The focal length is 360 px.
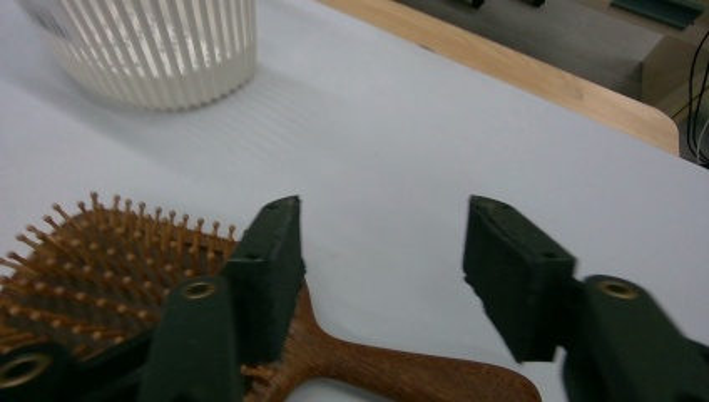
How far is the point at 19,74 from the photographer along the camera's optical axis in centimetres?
24.9

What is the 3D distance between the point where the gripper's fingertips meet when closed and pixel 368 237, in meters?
0.099

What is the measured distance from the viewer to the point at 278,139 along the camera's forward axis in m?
0.245

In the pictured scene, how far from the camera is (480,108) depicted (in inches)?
11.48

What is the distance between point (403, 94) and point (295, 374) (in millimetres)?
218

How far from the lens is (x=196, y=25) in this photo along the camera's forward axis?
0.207m

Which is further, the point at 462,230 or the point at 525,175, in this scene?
the point at 525,175

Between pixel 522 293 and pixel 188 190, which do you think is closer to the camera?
pixel 522 293

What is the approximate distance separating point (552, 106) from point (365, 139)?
0.561 ft

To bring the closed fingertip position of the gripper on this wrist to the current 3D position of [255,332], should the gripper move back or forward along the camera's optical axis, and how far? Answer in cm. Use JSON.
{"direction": "back", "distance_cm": 3.7}

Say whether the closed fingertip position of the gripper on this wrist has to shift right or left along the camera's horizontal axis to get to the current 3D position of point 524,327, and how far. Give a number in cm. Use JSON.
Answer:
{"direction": "right", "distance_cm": 2.7}

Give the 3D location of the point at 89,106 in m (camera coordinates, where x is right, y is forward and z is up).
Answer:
(-0.176, 0.240, 0.063)

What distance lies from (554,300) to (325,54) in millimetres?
282

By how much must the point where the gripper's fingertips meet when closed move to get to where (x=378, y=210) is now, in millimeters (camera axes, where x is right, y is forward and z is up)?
(6, 110, 1)

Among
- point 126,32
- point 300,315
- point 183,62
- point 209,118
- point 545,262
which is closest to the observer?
point 545,262

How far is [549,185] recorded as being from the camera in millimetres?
252

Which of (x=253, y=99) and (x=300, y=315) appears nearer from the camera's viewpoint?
(x=300, y=315)

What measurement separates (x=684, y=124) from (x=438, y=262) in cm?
144.2

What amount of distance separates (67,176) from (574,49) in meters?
1.849

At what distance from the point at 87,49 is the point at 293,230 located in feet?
0.636

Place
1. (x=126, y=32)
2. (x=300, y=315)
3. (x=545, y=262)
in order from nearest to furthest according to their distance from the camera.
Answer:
(x=545, y=262) → (x=300, y=315) → (x=126, y=32)

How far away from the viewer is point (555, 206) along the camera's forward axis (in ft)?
0.791

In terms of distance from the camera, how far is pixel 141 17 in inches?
7.55

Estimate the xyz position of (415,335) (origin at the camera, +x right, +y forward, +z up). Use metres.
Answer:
(0.031, 0.181, -0.068)

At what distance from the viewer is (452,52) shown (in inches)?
14.49

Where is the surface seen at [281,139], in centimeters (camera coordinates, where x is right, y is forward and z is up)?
(-4.8, 24.5, 4.1)

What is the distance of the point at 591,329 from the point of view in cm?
6.2
